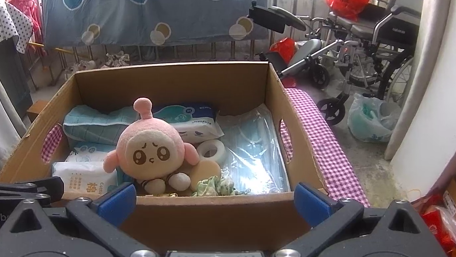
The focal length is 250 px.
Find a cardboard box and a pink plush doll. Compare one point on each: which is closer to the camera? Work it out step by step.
Cardboard box: at (171, 79), depth ≈ 41.2 cm
Pink plush doll: at (149, 148), depth ≈ 30.2 cm
Depths: 30.2 < 41.2
Closer to the camera: pink plush doll
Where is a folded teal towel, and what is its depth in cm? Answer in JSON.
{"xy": [95, 124], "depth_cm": 36.5}
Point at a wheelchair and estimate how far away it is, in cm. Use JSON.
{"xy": [376, 38], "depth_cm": 86.3}
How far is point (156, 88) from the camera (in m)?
0.42
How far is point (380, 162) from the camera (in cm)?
95.0
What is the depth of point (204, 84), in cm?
41.9
